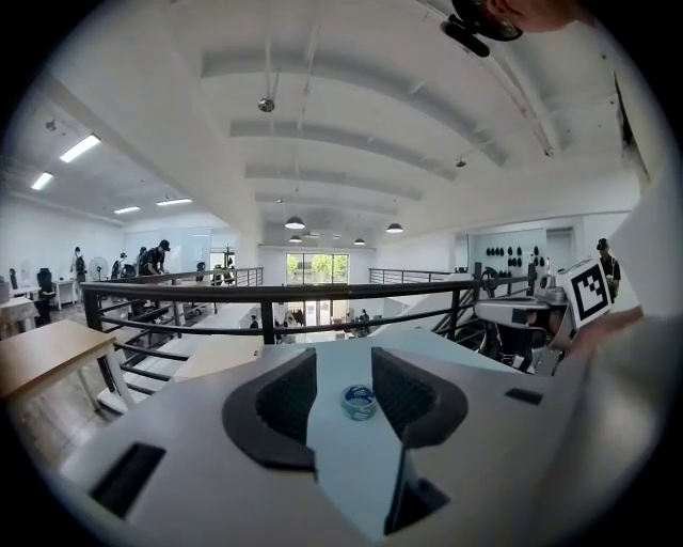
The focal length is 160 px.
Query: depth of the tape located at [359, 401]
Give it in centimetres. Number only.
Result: 36.3
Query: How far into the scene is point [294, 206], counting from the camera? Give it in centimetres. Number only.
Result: 556.5
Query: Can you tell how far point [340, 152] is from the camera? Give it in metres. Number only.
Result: 3.138
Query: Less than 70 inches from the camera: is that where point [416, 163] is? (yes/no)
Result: no
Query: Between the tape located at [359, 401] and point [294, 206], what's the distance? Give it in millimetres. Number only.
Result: 6147
